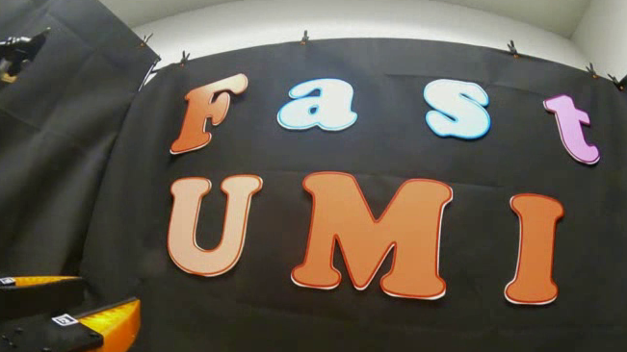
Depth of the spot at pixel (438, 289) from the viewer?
approx. 54.0 cm
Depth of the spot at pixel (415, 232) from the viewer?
approx. 59.8 cm
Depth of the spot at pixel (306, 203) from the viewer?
approx. 68.6 cm
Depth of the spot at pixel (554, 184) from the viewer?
approx. 58.2 cm
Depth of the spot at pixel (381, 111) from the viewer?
approx. 76.3 cm
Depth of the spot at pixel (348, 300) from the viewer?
approx. 57.8 cm
